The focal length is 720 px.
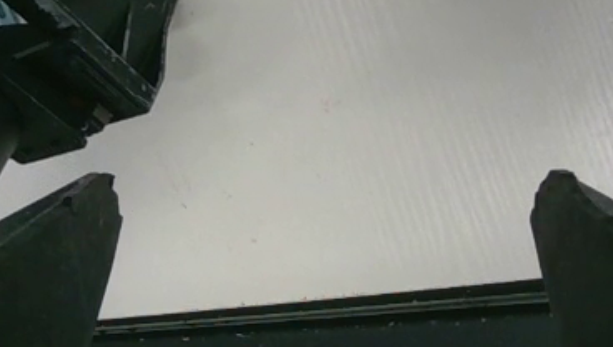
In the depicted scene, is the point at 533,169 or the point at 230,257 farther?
the point at 230,257

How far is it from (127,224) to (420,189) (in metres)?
0.201

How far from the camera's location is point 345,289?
0.404 metres

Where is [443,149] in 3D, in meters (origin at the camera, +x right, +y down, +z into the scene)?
(0.066, -0.012, 0.343)

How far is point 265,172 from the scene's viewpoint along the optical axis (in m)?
0.398

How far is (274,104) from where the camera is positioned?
1.240 feet

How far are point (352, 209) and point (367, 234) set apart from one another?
0.015m

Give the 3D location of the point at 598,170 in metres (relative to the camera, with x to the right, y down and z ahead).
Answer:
(0.129, -0.001, 0.312)

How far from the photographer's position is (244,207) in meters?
0.415

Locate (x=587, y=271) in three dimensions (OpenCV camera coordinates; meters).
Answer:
(0.046, 0.016, 0.118)

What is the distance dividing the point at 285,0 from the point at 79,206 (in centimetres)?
24.1

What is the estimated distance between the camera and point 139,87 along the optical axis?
322mm

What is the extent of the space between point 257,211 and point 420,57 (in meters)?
0.136

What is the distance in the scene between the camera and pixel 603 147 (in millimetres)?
307

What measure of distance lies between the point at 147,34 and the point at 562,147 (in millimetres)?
199

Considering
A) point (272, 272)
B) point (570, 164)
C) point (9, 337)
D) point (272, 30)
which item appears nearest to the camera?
point (9, 337)

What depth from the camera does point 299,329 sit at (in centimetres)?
43.2

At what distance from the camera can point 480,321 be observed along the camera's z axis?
1.221 ft

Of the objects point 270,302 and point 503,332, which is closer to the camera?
point 503,332

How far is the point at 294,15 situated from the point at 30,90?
0.419 feet

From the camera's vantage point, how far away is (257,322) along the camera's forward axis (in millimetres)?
448

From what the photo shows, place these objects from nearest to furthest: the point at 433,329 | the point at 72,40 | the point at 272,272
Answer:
the point at 72,40, the point at 433,329, the point at 272,272
